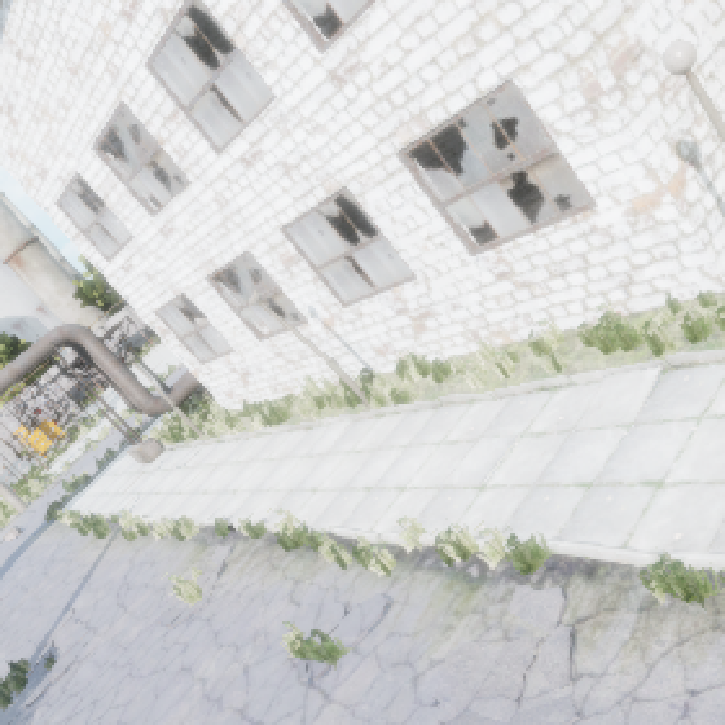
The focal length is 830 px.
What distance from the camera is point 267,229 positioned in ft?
57.3

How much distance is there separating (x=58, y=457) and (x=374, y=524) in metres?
39.1

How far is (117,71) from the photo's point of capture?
1698 cm

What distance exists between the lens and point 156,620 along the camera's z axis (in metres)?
15.3

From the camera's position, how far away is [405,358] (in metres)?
17.1

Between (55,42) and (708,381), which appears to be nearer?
(708,381)

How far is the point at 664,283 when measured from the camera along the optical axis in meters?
11.6

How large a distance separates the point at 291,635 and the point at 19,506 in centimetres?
3289

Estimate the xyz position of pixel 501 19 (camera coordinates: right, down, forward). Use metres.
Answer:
(1.75, -4.29, 10.39)

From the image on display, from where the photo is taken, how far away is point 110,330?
65.1m

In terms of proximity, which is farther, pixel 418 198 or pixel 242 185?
pixel 242 185

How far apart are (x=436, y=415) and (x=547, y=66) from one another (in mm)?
6219

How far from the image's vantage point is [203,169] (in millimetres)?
17483

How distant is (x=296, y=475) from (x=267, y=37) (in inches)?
325

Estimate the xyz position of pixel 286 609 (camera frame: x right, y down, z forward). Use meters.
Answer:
(-1.11, 3.65, 12.20)

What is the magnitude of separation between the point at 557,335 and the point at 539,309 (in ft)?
2.18

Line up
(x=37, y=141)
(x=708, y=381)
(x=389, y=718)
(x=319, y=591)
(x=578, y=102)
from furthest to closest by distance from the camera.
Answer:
(x=37, y=141)
(x=319, y=591)
(x=578, y=102)
(x=708, y=381)
(x=389, y=718)

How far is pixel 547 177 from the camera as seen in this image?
21401 millimetres

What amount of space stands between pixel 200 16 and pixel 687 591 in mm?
26257

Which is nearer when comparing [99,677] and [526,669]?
[526,669]

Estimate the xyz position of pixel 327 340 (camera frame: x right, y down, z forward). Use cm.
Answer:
(-77, -49, 1915)

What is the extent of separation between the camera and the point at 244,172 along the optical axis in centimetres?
1654

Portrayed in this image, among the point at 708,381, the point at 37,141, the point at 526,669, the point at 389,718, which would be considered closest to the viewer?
the point at 526,669
